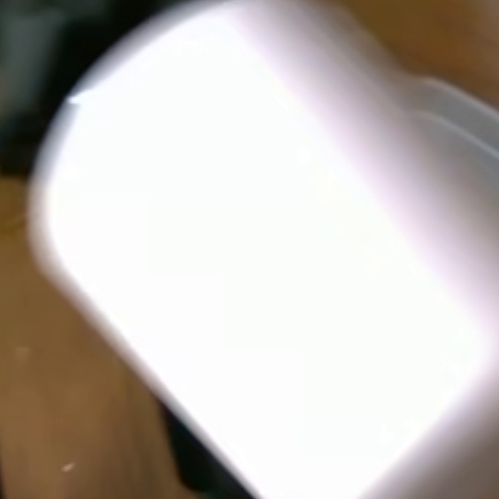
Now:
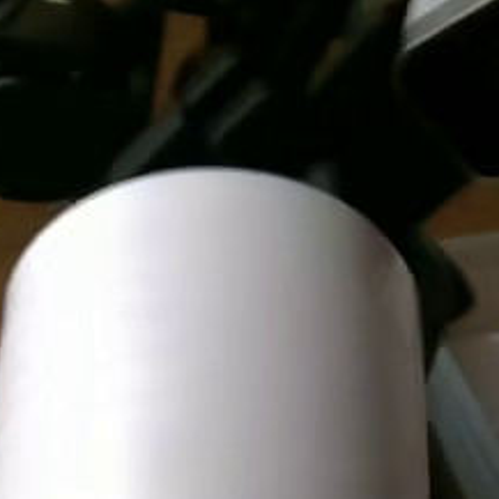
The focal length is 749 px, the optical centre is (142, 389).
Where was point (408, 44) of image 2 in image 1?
moved
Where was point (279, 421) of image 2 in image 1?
moved
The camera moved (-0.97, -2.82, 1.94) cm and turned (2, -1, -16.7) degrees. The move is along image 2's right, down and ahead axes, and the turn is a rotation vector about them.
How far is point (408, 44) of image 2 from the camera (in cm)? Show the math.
Same point in image 1: it moved, so can't triangulate
Estimated depth ≈ 16.1 cm
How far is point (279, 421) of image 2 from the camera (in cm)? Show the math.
Same point in image 1: it moved, so can't triangulate
Estimated depth ≈ 8.8 cm
